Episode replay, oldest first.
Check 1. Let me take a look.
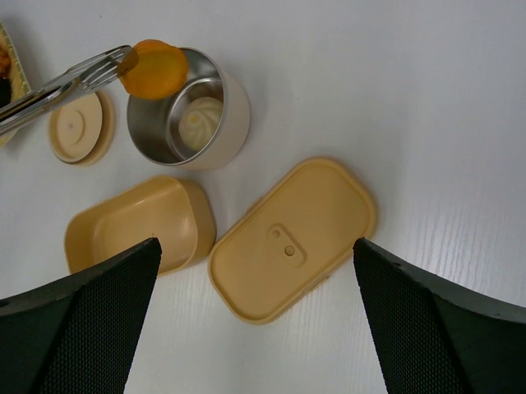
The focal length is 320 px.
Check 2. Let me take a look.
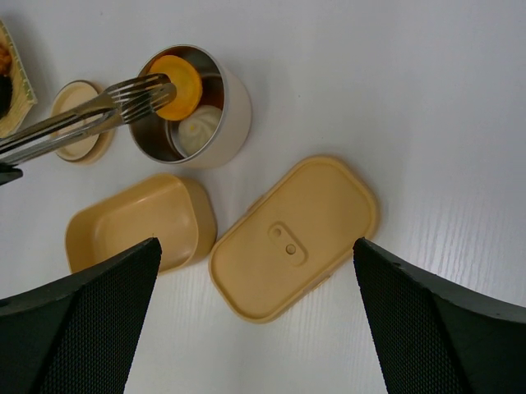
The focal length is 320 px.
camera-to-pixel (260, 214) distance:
328 millimetres.
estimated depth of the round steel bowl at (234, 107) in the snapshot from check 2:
295 millimetres.
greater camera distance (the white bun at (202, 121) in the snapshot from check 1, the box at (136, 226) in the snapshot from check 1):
The box.
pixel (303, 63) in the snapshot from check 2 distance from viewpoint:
324 millimetres.
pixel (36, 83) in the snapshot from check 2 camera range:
480 millimetres.
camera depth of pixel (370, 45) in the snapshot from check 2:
301 millimetres.
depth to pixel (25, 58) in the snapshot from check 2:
492 millimetres.
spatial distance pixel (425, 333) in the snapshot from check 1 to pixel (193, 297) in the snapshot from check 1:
313 millimetres.
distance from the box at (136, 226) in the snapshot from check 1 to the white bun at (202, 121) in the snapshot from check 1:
163 millimetres.
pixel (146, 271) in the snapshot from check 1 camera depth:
131 millimetres.
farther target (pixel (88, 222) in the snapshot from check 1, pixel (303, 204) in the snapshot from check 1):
Pixel (88, 222) in the snapshot from check 1.
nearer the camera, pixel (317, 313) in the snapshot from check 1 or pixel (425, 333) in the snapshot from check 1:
Pixel (425, 333) in the snapshot from check 1.
